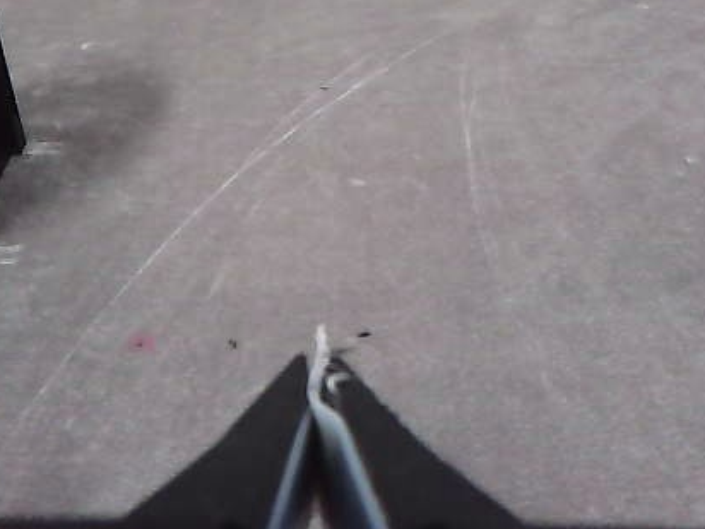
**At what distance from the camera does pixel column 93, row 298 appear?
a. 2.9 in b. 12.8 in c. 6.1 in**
b. 12.8 in

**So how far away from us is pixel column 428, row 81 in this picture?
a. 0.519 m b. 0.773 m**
a. 0.519 m

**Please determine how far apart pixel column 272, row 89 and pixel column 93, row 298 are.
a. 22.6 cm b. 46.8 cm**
a. 22.6 cm

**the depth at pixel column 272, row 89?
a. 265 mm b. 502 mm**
b. 502 mm

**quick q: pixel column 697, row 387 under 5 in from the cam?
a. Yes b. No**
b. No

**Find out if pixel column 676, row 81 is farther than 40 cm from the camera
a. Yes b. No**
a. Yes

